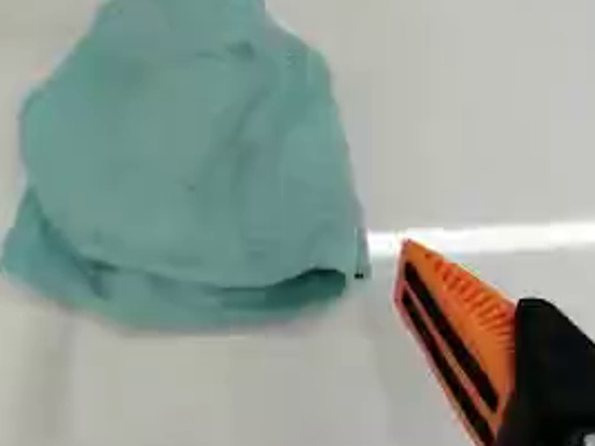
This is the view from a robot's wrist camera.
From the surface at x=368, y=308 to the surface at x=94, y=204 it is 6.0 inches.
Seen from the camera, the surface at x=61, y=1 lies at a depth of 14.5 inches.
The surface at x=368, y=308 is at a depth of 11.7 inches.
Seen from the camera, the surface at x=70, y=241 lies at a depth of 10.4 inches.
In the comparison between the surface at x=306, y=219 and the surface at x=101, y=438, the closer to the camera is the surface at x=101, y=438.
